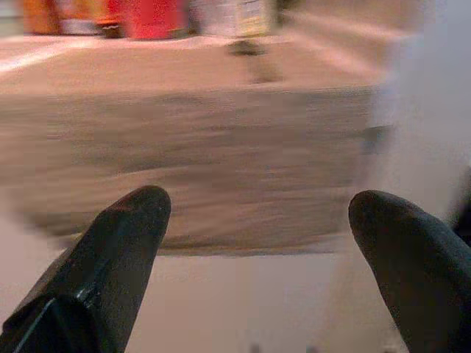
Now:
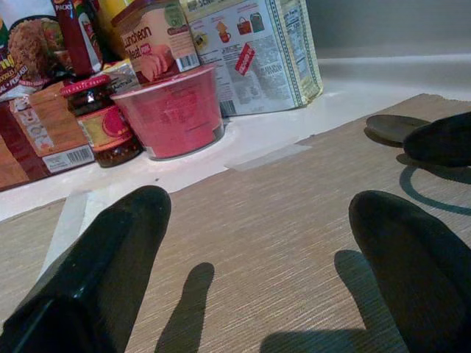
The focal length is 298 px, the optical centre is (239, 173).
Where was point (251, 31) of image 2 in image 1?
out of view
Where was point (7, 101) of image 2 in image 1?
out of view
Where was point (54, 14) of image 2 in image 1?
out of view
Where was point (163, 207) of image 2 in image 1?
on the gripper
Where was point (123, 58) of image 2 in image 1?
out of view
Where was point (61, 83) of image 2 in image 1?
out of view
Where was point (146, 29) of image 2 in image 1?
out of view
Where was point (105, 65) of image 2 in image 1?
out of view
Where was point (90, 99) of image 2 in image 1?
out of view
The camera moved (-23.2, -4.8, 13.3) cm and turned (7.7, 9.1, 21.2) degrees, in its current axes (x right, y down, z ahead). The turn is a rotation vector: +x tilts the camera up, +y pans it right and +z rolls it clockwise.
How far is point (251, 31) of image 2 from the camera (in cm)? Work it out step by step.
Match in image 1: out of view, so can't triangulate
Depth ≈ 35.2 cm
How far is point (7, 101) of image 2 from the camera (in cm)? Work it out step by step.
Match in image 1: out of view, so can't triangulate
Depth ≈ 38.0 cm
